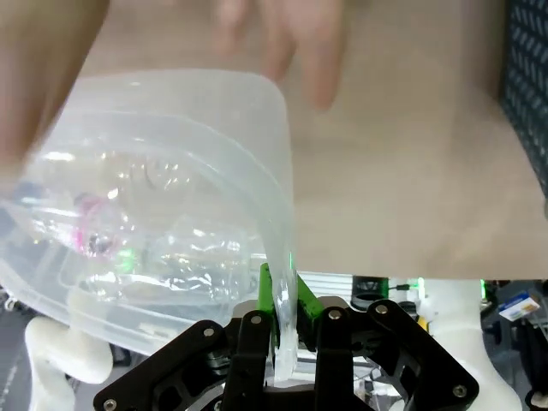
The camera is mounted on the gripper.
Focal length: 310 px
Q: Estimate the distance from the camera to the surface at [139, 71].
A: 26.1 centimeters
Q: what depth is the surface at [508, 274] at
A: 37.6 centimeters
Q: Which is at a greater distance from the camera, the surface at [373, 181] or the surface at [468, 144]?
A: the surface at [373, 181]
